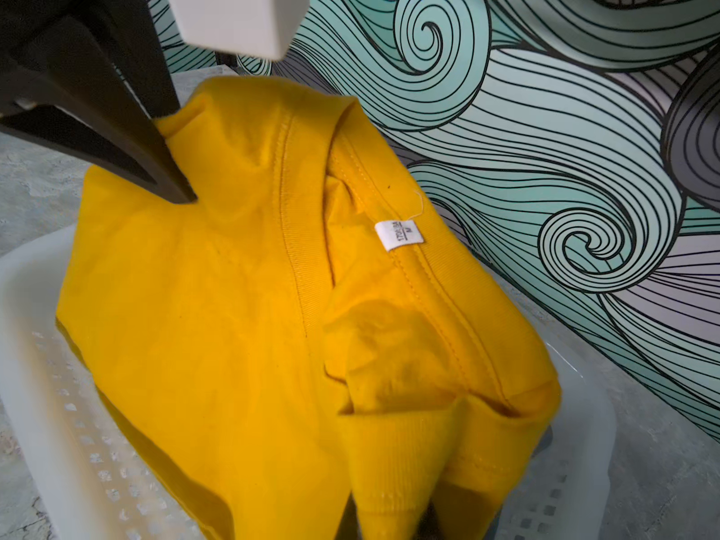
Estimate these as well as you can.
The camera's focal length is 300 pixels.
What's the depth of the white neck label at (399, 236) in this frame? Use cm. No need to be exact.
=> 13 cm
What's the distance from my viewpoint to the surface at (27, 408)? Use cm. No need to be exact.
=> 18 cm
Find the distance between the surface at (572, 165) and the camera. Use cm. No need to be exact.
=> 32 cm
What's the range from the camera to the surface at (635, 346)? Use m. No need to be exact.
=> 0.37 m
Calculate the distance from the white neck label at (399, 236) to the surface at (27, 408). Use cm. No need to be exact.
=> 22 cm
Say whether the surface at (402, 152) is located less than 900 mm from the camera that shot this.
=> yes
